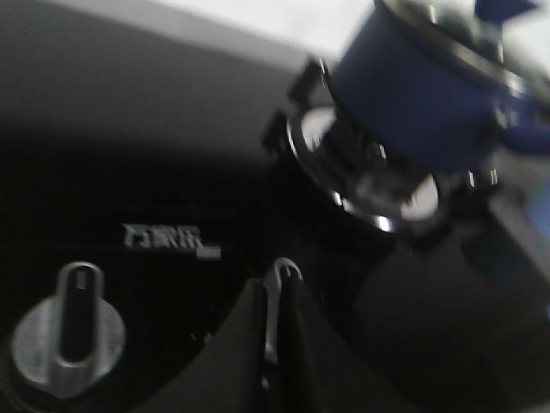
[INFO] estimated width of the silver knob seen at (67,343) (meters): 0.041
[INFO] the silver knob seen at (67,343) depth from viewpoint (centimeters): 15.2
